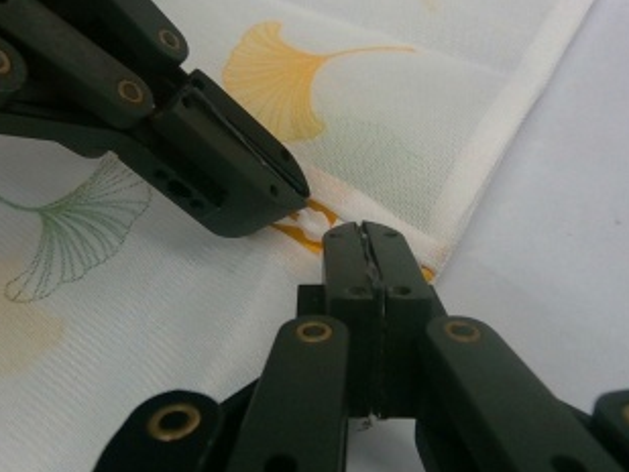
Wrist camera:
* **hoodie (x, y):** Not in the image.
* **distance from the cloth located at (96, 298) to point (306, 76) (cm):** 9.2
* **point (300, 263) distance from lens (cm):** 11.6
